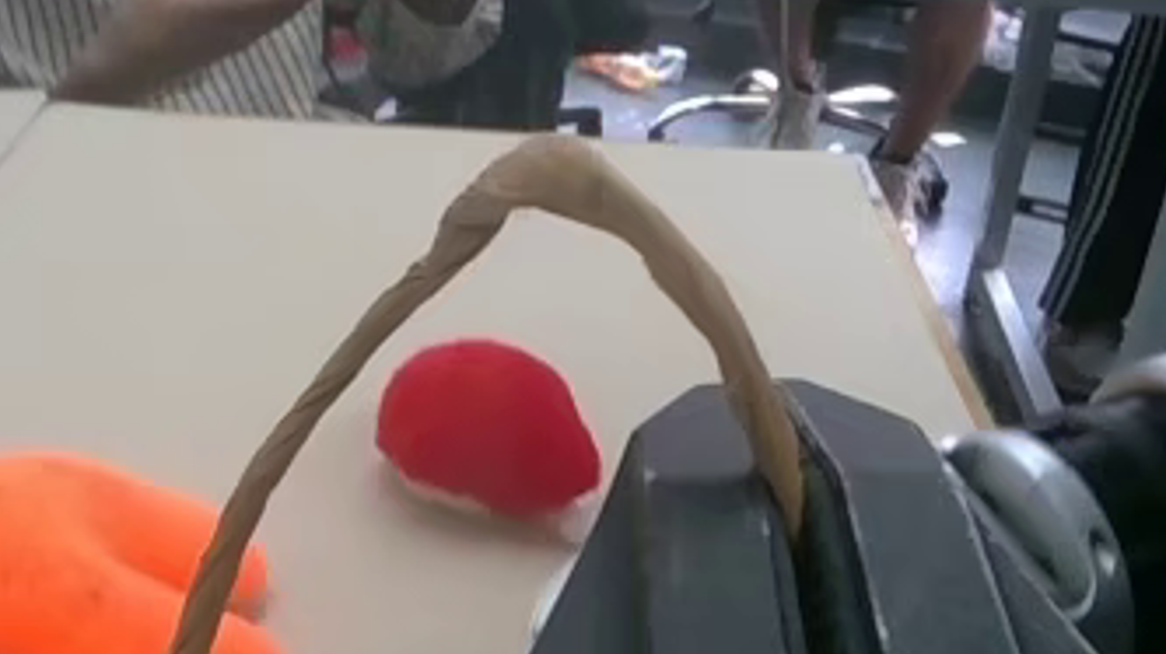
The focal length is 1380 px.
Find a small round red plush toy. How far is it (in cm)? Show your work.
Location: (481, 424)
Edge pixels: (471, 500), (521, 351)
Size in pixels = √((521 − 471)² + (500 − 351)²) = 157 px
Physical size ≈ 5.0 cm
Distance from the camera = focal length × physical size / size in pixels = 1380 × 5.0 / 157 = 43.9 cm
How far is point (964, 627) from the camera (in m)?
0.067
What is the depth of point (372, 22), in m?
1.005
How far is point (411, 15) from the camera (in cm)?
99.5
